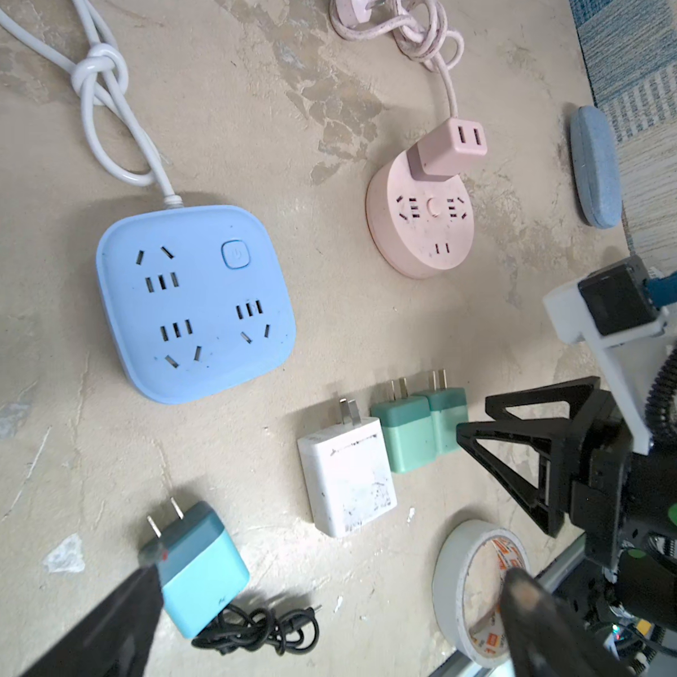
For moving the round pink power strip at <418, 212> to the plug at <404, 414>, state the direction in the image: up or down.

Down.

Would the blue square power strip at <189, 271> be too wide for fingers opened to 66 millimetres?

Yes.

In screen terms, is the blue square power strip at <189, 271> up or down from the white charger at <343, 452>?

Up.

